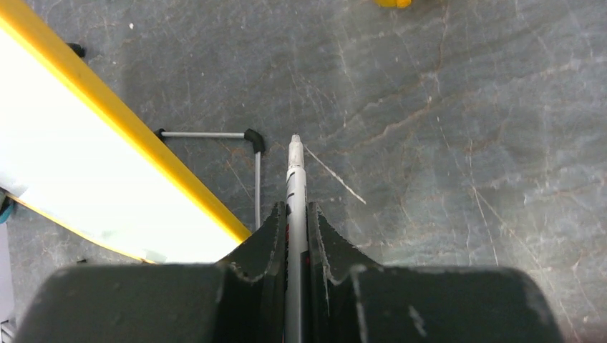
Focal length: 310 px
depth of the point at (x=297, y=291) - 9 cm
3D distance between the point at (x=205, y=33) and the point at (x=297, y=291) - 29 cm
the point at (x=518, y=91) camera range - 18 cm
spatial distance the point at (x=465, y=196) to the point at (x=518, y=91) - 7 cm
